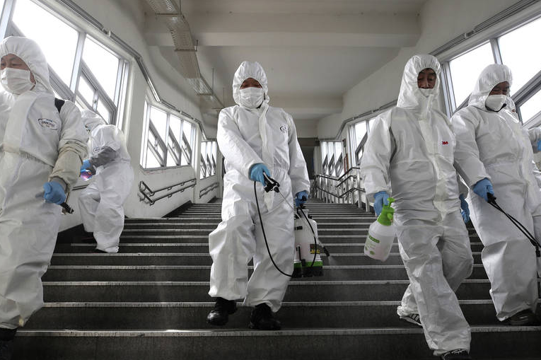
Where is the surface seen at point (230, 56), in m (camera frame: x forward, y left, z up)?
(8.29, 0.98, 2.89)

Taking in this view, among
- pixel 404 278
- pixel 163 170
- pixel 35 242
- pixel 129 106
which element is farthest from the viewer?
pixel 163 170

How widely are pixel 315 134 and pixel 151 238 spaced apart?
1014 cm

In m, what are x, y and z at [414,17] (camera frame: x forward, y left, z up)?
(6.76, -2.62, 2.96)

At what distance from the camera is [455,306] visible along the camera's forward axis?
1.66 metres

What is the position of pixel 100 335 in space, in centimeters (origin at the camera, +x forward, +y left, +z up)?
(165, 88, -80)

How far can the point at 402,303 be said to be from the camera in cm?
207

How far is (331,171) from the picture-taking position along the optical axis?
12.1 m

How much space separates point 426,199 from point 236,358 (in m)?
1.30

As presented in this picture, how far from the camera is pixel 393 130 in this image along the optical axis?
6.74 feet

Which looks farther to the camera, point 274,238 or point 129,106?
point 129,106

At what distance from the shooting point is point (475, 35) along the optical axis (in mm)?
5311

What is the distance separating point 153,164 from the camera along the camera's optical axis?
6.70 m

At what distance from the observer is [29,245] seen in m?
1.50

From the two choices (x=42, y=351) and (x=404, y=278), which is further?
(x=404, y=278)

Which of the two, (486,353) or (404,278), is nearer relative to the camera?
(486,353)

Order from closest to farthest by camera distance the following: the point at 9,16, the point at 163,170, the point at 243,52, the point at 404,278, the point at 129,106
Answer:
the point at 404,278 → the point at 9,16 → the point at 129,106 → the point at 163,170 → the point at 243,52

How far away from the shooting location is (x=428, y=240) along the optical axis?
178 cm

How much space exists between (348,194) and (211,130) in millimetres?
5876

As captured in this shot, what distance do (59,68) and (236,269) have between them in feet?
12.5

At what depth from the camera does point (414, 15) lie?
22.2ft

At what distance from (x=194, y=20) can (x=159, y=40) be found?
73 cm

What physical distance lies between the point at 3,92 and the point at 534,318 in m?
3.26
